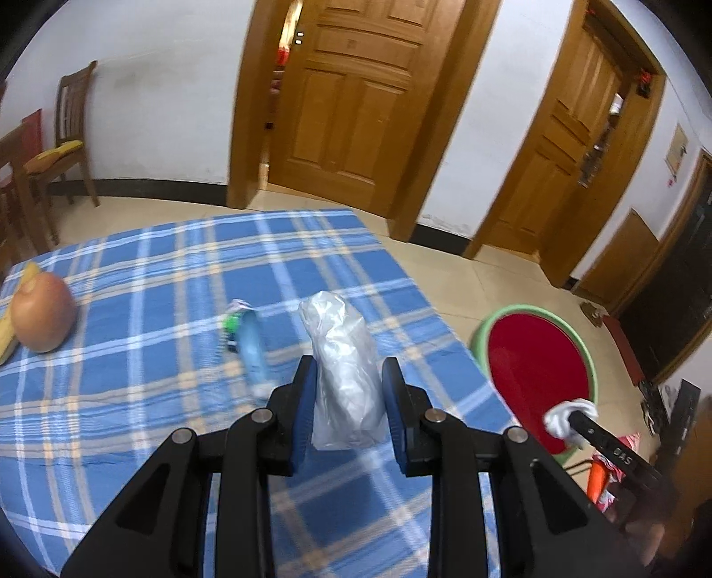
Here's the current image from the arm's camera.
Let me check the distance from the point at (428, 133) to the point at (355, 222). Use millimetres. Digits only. 1006
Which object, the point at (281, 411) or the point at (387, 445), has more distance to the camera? point at (387, 445)
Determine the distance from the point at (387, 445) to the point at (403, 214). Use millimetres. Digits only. 1290
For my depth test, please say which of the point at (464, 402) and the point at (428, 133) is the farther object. point at (428, 133)
